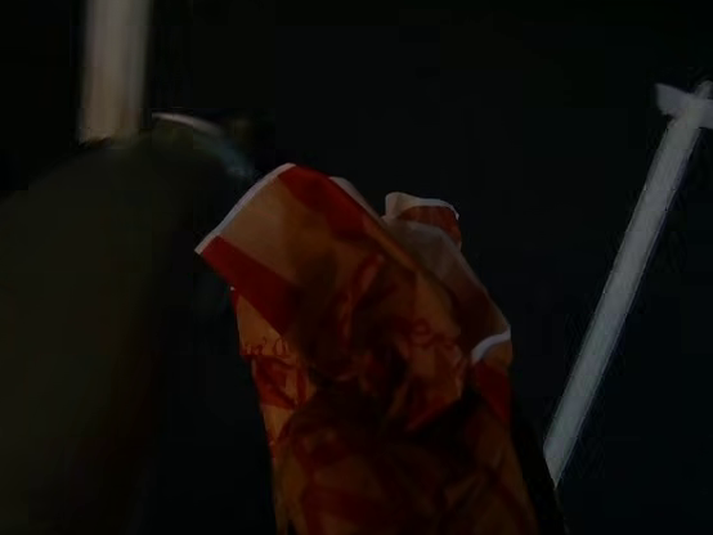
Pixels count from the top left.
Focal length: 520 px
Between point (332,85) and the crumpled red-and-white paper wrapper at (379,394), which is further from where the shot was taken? point (332,85)
